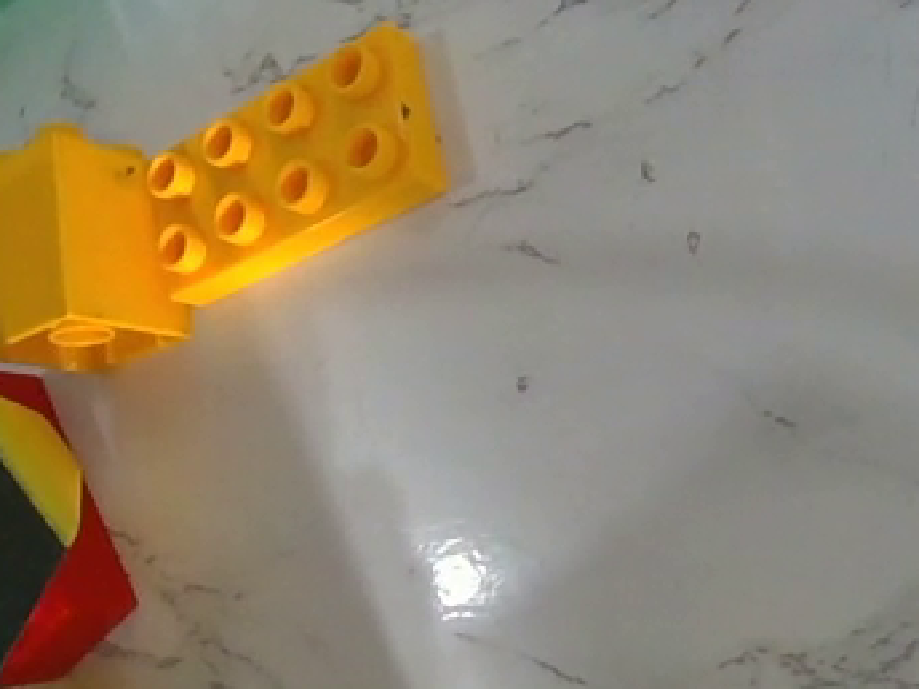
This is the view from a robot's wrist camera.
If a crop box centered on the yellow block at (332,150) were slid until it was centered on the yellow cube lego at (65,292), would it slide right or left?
left
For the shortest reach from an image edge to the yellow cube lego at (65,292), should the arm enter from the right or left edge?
left
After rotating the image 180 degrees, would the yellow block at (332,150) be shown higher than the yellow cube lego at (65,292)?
no
